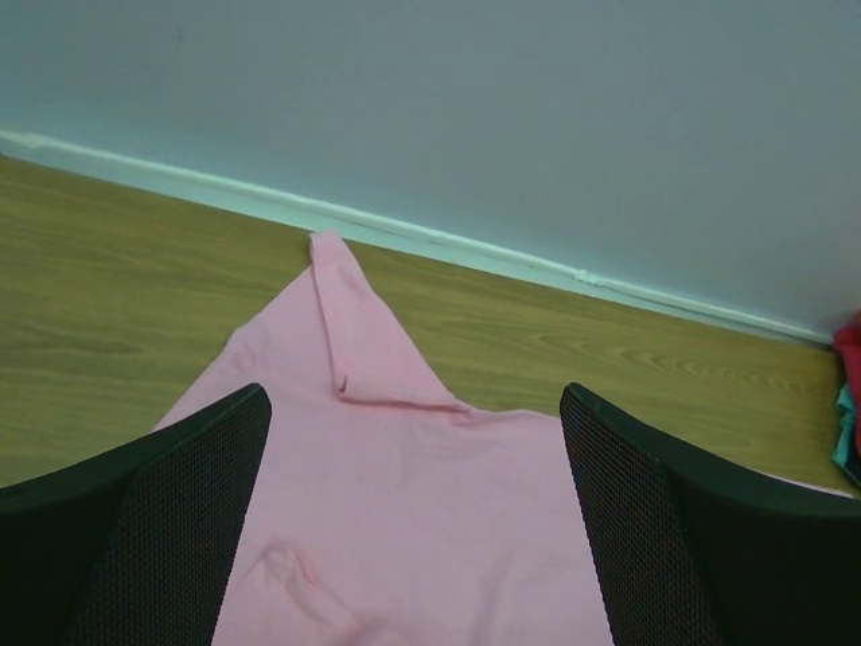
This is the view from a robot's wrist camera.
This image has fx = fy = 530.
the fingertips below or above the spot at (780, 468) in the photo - Above.
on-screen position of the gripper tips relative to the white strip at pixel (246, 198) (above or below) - Below.
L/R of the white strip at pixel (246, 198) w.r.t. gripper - Left.
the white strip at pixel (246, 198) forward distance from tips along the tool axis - 327 mm.
